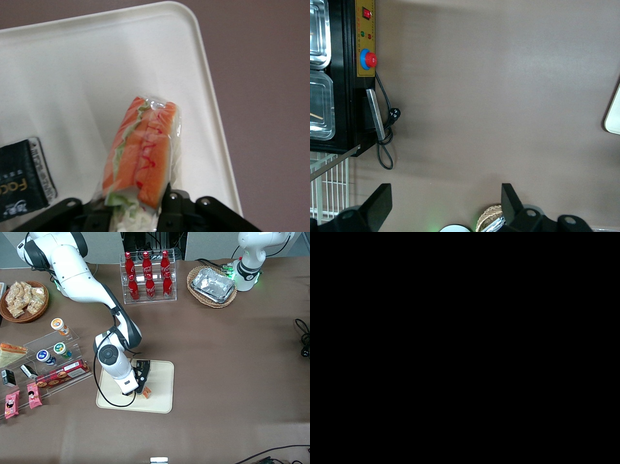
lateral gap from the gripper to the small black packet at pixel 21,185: Left 0.125 metres
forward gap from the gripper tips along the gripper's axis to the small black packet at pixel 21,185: 0.026 metres
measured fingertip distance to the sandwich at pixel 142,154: 0.054 metres
